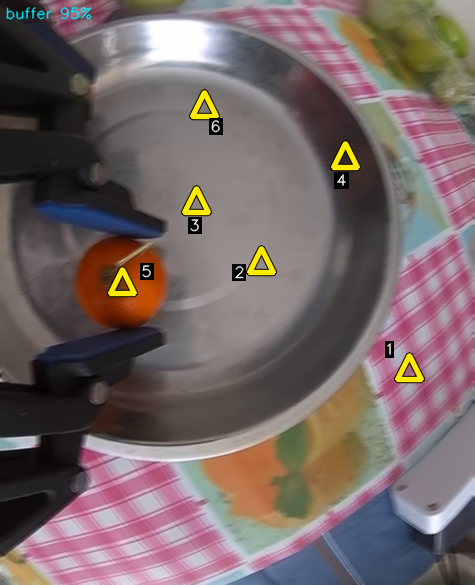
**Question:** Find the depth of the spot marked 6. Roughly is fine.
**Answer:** Approx. 158 millimetres.

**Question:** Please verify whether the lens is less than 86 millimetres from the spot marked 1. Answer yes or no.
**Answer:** No.

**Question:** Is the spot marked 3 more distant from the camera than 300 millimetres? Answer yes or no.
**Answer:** No.

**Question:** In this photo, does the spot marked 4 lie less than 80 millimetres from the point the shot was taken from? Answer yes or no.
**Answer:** No.

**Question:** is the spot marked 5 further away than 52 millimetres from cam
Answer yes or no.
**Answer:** Yes.

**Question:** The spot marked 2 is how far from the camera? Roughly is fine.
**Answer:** Approx. 156 millimetres.

